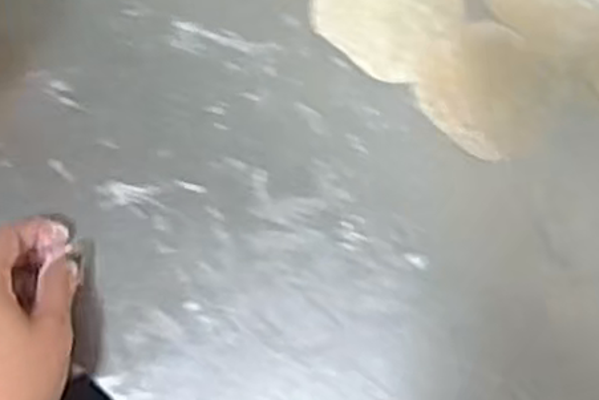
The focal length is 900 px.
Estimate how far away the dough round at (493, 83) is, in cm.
55.3
